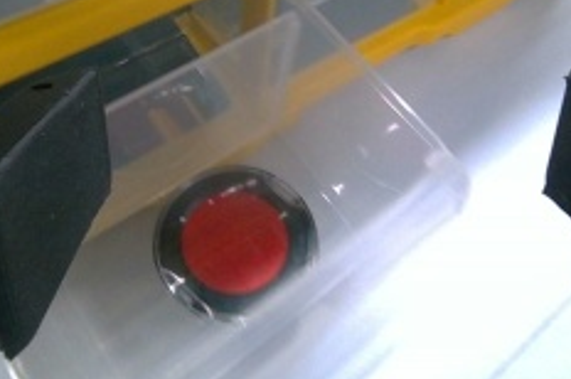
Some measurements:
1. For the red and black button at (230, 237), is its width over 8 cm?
no
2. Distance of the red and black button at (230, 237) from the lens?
About 19.9 cm.
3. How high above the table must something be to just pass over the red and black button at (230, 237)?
Its top is 3.7 cm up.
